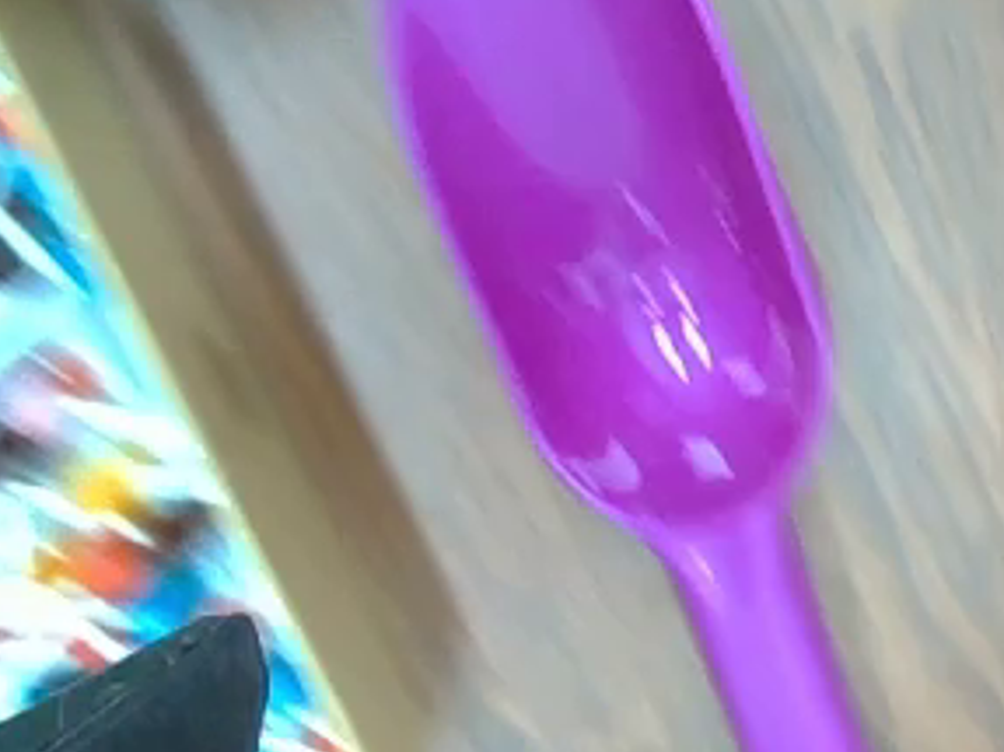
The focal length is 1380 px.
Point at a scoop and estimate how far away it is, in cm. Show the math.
Position in the image: (578, 127)
Edge pixels: (543, 447), (823, 328)
Size in pixels = sqrt((823 - 543)^2 + (447 - 328)^2) = 304 px
Physical size ≈ 5.5 cm
Distance from the camera = focal length * physical size / size in pixels = 1380 * 5.5 / 304 = 25.0 cm
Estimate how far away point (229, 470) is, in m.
0.241
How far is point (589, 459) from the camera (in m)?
0.251
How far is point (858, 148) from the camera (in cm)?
27.5
